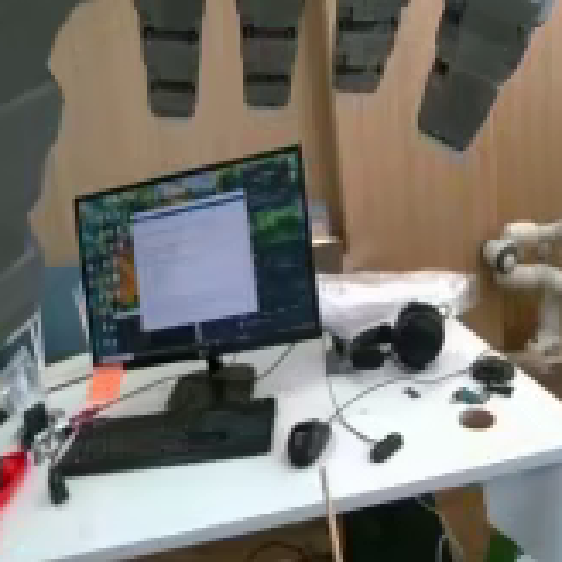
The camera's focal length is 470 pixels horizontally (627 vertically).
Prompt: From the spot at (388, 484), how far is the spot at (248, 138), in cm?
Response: The segment joining the spot at (388, 484) and the spot at (248, 138) has a length of 214.6cm.

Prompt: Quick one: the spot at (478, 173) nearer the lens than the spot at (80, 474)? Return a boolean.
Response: false

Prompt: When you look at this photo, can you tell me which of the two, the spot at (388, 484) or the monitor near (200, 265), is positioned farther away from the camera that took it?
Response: Given the spot at (388, 484) and the monitor near (200, 265), the farther one from the lens is the monitor near (200, 265).

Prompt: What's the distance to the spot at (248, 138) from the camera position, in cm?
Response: The camera is separated from the spot at (248, 138) by 268.3cm.

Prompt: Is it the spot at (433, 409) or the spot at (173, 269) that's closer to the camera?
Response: In the comparison between the spot at (433, 409) and the spot at (173, 269), the closer to the camera is the spot at (433, 409).

